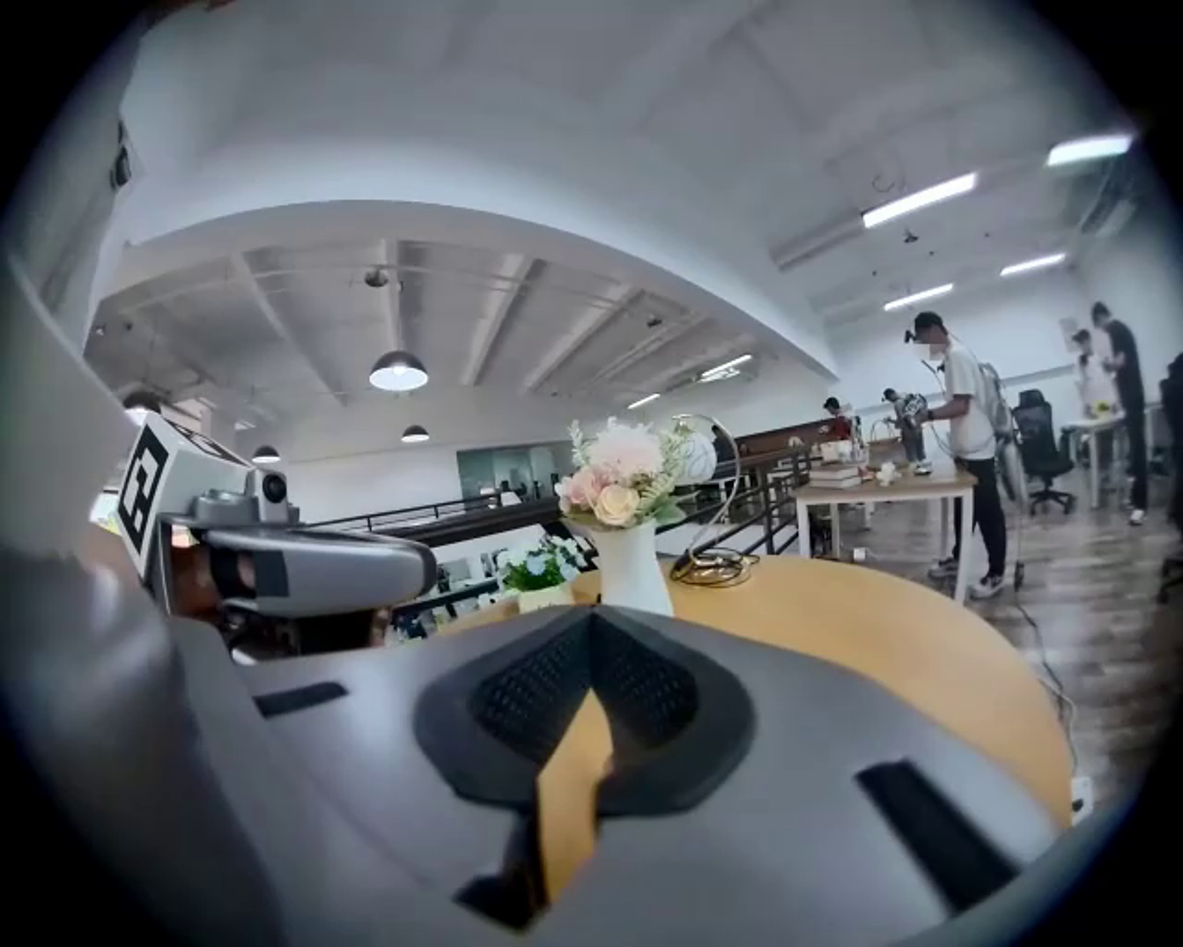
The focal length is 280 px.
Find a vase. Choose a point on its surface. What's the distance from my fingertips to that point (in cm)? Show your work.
Where the fingertips would meet: at (573, 601), depth ~ 10.7 cm
Vase: at (631, 574), depth ~ 27.2 cm
Ahead = object depth - fingertip depth = 27.2 - 10.7 = 16.5 cm
Right of the fingertips ~ 4.8 cm
Down from the fingertips ~ 5.2 cm
Total distance = sqrt(ahead**2 + right**2 + down**2) = sqrt(16.5**2 + 4.8**2 + 5.2**2) = 18.0 cm
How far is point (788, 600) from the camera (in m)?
0.42
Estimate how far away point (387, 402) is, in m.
4.90
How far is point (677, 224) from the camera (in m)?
1.48
